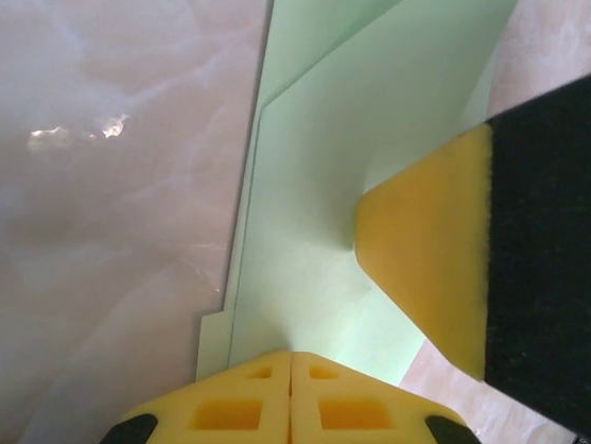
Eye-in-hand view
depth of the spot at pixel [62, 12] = 5.5 centimeters
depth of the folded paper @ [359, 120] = 9.8 centimeters
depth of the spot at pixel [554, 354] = 4.8 centimeters
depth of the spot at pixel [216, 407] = 7.1 centimeters
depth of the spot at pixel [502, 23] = 13.8 centimeters
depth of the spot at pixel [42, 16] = 5.3 centimeters
